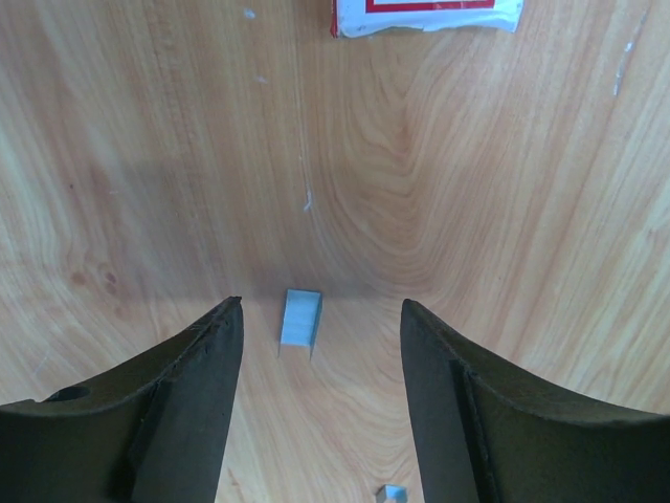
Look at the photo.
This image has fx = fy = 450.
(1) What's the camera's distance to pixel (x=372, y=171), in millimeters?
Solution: Estimated at 130 millimeters.
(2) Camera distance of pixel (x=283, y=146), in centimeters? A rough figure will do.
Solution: 12 centimeters or so.
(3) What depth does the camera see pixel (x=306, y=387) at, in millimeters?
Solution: About 192 millimeters.
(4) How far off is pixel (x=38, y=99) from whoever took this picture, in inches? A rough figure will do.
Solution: It's 5 inches away.
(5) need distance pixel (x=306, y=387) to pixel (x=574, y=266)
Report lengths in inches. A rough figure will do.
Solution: That's roughly 4 inches.
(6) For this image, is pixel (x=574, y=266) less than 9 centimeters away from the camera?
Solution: no
